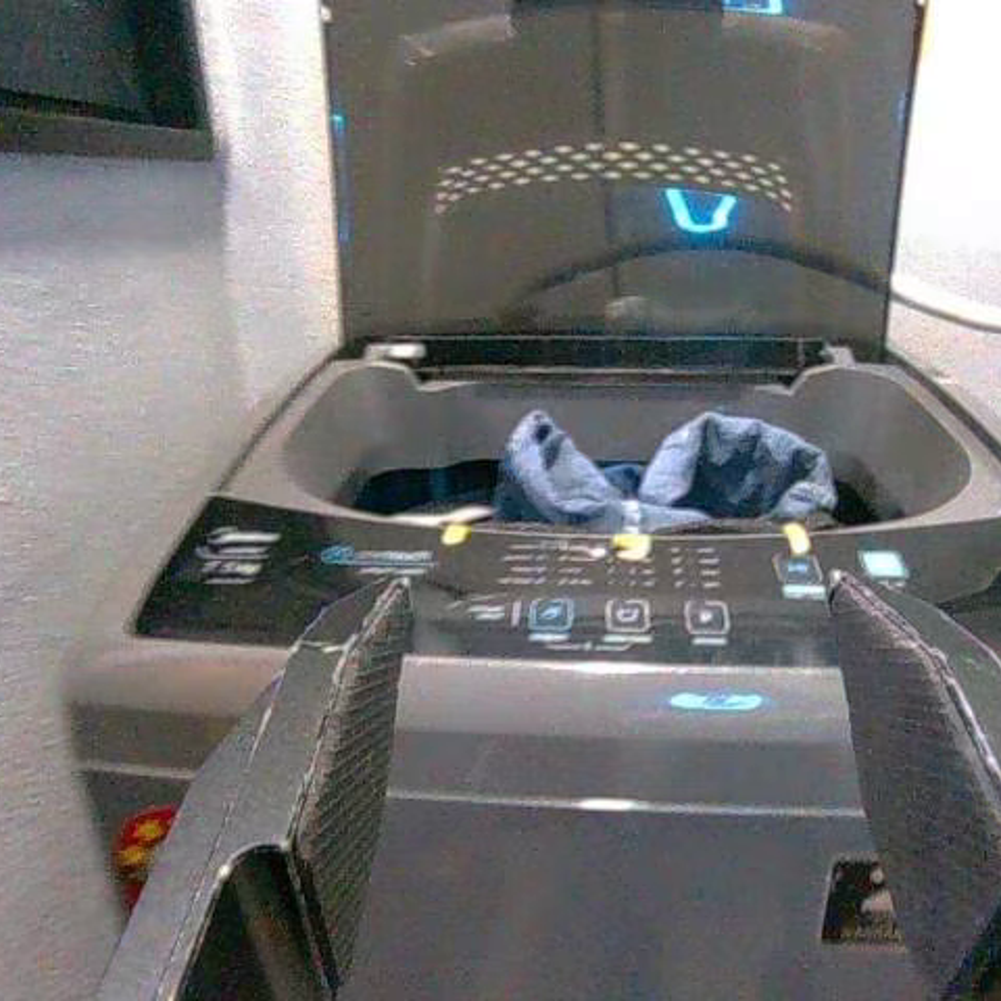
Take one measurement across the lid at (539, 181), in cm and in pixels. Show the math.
True size ≈ 42.2 cm
Edges: (336, 181), (899, 181)
Size in pixels = 899 - 336 = 563 px
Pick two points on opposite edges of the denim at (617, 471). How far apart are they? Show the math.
True size ≈ 24.2 cm
Edges: (501, 470), (831, 474)
Size in pixels = sqrt((831 - 501)^2 + (474 - 470)^2) = 330 px
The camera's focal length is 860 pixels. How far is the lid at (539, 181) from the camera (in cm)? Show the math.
Depth = focal length * true size / size in pixels = 860 * 42.2 / 563 = 64.5 cm
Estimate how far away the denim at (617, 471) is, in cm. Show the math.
Depth = focal length * true size / size in pixels = 860 * 24.2 / 330 = 63.1 cm
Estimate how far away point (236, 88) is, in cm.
76.7
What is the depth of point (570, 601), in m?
0.363
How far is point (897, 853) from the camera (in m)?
0.088
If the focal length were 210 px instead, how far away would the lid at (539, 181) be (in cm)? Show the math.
Depth = focal length * true size / size in pixels = 210 * 42.2 / 563 = 15.7 cm
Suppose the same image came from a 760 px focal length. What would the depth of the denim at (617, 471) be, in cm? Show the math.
Depth = focal length * true size / size in pixels = 760 * 24.2 / 330 = 55.7 cm
